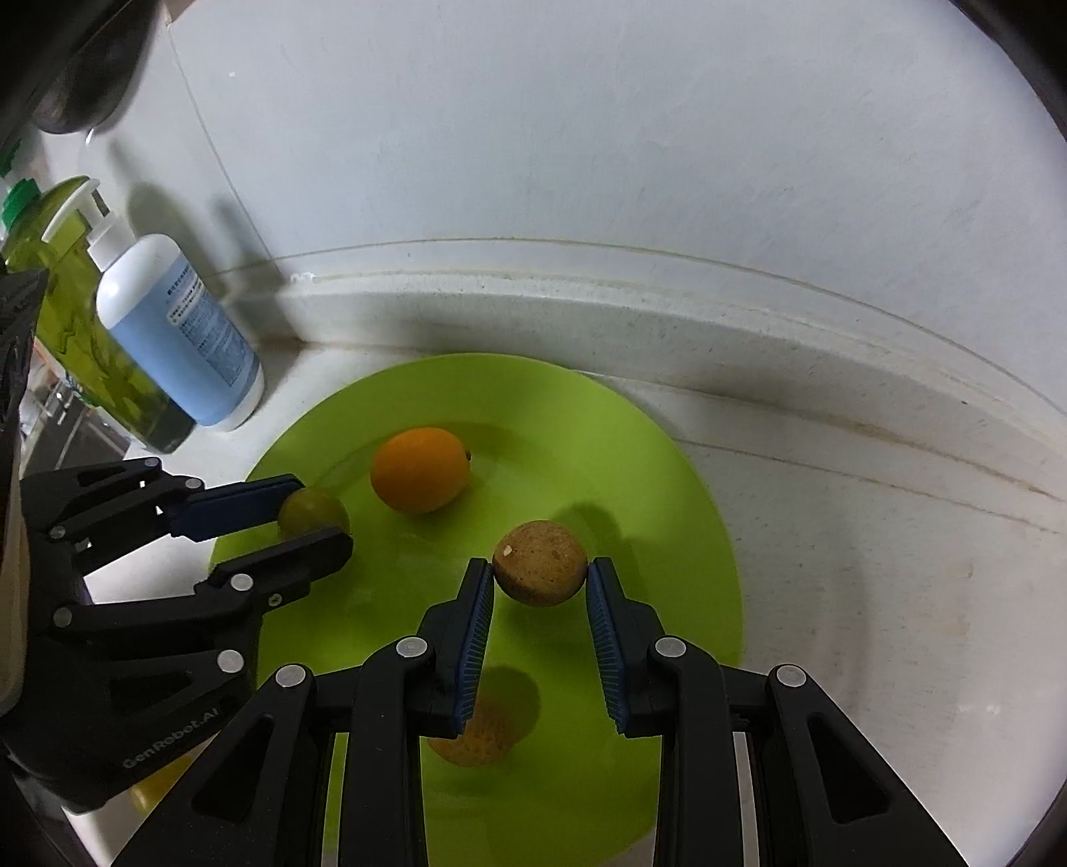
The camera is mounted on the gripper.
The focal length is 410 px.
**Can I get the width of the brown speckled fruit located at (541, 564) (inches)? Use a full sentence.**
Measured across, the brown speckled fruit located at (541, 564) comes to 1.0 in.

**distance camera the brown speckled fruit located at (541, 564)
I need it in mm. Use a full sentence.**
In camera coordinates, the brown speckled fruit located at (541, 564) has a depth of 113 mm.

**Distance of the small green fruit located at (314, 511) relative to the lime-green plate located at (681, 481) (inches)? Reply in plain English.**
Straight-line distance, the lime-green plate located at (681, 481) to the small green fruit located at (314, 511): 5.4 in.

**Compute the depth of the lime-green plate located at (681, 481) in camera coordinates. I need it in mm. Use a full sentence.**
The lime-green plate located at (681, 481) is at a depth of 141 mm.

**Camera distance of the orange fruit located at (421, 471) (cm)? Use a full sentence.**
In camera coordinates, the orange fruit located at (421, 471) has a depth of 14.3 cm.

